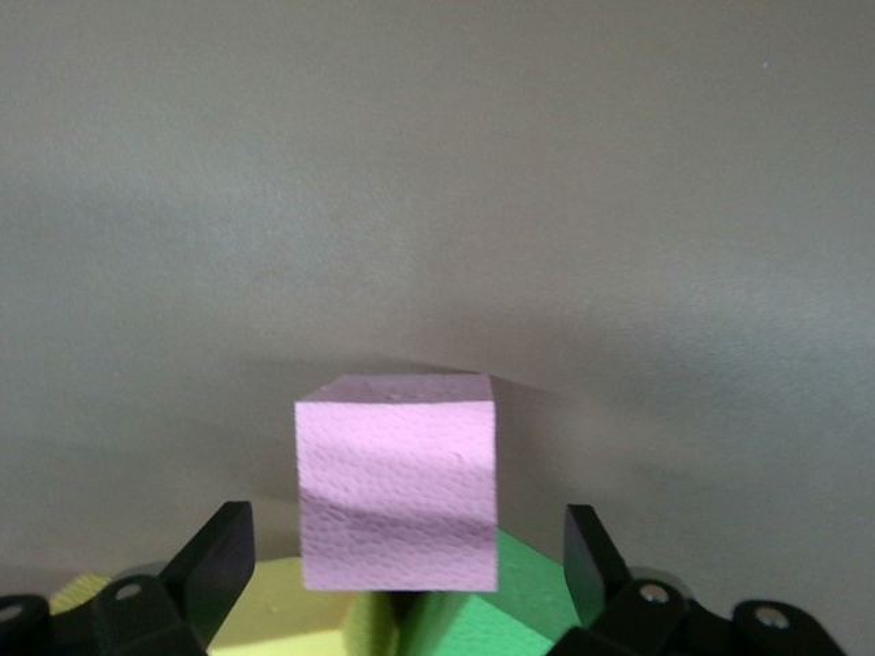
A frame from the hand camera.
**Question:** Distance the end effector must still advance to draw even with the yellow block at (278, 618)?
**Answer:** 1.5 centimeters

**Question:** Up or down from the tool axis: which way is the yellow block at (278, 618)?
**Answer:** Down

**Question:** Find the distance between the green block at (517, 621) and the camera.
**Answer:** 16.3 centimeters

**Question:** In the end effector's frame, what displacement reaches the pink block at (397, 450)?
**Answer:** 0.3 centimeters to the left, then 2.8 centimeters up, then 0.2 centimeters back

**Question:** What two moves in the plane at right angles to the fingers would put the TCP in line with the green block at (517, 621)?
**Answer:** 3.4 centimeters to the right, then 2.7 centimeters down

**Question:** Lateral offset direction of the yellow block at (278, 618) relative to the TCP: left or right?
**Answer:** Left

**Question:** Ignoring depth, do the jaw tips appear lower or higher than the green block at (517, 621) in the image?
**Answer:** Higher

